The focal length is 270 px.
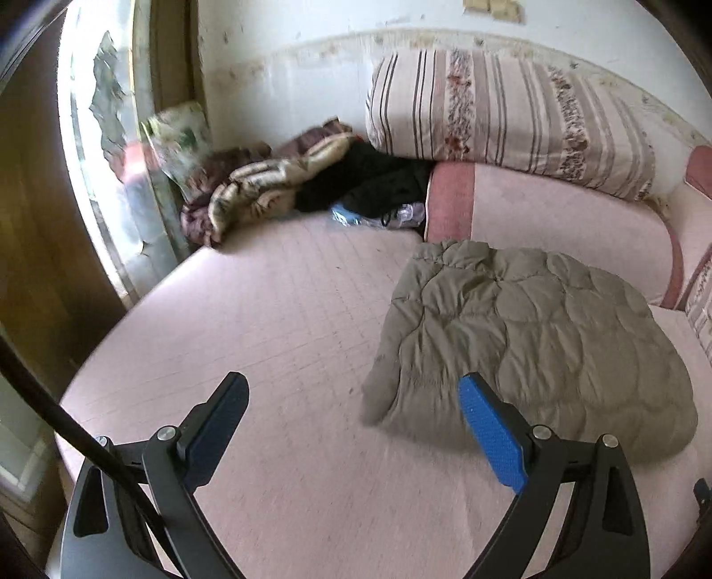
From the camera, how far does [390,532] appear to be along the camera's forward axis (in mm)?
186

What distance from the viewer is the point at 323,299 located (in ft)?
1.505

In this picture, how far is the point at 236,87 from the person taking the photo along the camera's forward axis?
2.435 feet

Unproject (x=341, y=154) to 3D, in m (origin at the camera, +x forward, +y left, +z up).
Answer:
(0.665, 0.034, 0.384)

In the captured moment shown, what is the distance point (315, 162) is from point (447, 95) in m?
0.369

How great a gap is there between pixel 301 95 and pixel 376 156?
38.8cm

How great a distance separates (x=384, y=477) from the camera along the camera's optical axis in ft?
0.770

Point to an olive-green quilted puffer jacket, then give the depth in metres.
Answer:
[525,348], 0.233 metres

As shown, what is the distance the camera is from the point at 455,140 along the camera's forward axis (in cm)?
51.4

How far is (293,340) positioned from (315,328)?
0.041 m

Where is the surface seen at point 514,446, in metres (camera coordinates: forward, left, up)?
(0.062, -0.047, -0.044)

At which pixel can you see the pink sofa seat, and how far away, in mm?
(285, 321), 421 mm

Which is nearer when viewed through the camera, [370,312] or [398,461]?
[398,461]

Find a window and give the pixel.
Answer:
(111, 156)

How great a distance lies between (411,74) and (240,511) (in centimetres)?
86.9

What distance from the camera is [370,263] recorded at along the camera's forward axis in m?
0.536

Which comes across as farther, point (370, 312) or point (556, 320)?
point (370, 312)

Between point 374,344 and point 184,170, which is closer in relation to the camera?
point 374,344

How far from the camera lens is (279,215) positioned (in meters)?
0.704

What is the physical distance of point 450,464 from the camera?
240 mm
